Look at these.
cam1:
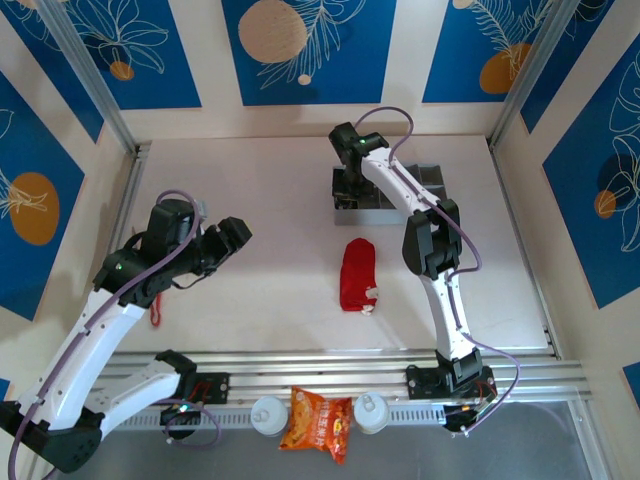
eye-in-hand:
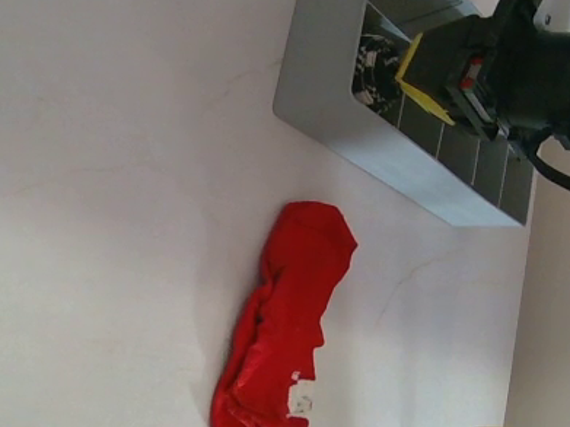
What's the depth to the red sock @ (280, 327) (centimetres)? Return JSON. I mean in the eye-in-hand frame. {"answer_cm": 43.6}
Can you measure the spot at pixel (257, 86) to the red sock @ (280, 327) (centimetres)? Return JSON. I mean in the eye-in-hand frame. {"answer_cm": 18.7}
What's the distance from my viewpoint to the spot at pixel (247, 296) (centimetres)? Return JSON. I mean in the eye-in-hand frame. {"answer_cm": 43.7}
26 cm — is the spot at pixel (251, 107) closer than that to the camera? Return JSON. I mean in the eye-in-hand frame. {"answer": false}
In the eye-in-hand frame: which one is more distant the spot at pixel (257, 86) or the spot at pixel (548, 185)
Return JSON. {"answer": "spot at pixel (548, 185)"}
